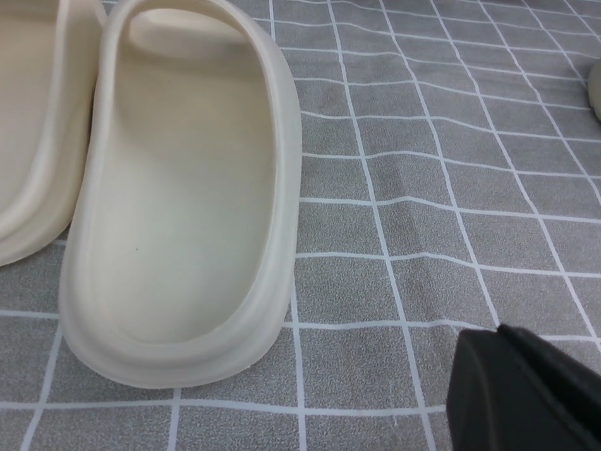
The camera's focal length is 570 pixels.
Which of these is closer to the viewer: the spot at (191, 49) or the cream foam slides at (179, 188)? Answer in a sentence. Not visible? Then just say "can't see it". In the depth comparison of the spot at (191, 49) and the cream foam slides at (179, 188), the closer one is the cream foam slides at (179, 188).
